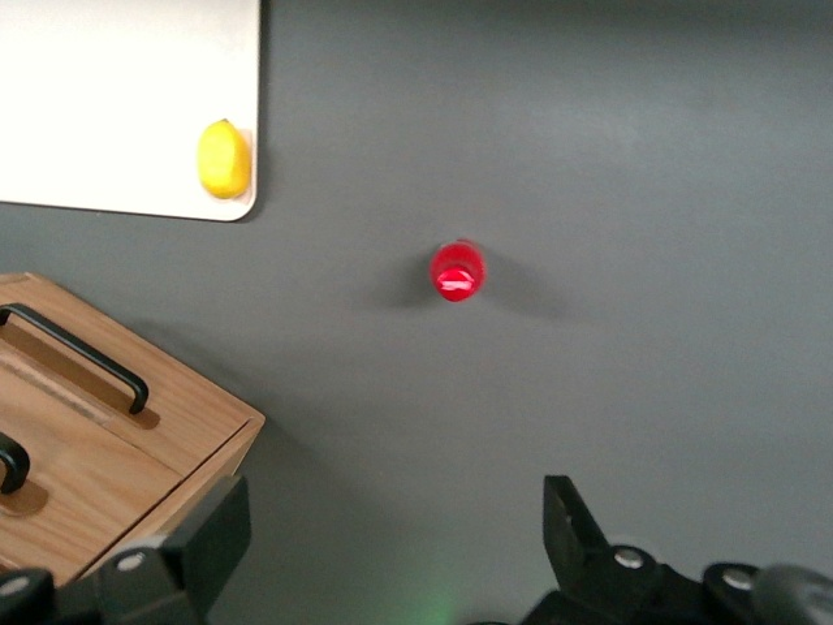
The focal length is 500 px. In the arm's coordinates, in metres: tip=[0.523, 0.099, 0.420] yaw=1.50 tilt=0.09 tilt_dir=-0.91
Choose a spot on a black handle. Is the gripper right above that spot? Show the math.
Black handle: pixel (13, 455)
Going straight down, the gripper lands at: (440, 288)
Offset right in the picture: about -0.288 m
Offset up in the picture: about -0.076 m
Picture right, in the arm's axes = (cos(yaw), sin(yaw)) = (cos(1.50), sin(1.50)) = (0.071, 0.997)
Picture up, in the arm's axes = (-sin(yaw), cos(yaw)) = (-0.997, 0.071)
Move = offset right * picture right + offset up * picture up = -0.288 * (0.071, 0.997) + (-0.076) * (-0.997, 0.071) = (0.055, -0.293) m
New position = tip + move = (0.523, 0.099) + (0.055, -0.293) = (0.578, -0.194) m
Distance to move = sqrt(0.055^2 + (-0.293)^2) = 0.298 m
Lined up (within 0.02 m)? 0.298 >= 0.02, so no
